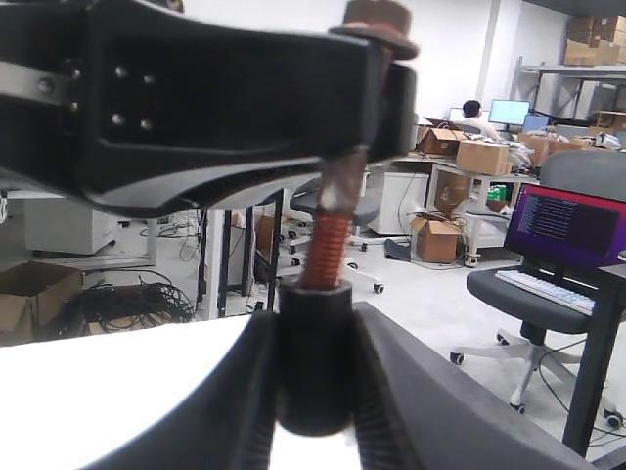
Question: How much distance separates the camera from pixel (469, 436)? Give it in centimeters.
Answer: 6.8 cm

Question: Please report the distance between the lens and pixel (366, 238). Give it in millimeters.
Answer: 3684 mm

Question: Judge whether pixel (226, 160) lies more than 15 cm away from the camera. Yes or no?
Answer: No

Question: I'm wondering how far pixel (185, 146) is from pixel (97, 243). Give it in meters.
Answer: 3.084 m

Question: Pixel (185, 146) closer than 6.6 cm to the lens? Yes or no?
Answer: No

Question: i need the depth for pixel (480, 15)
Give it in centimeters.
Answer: 516.1 cm

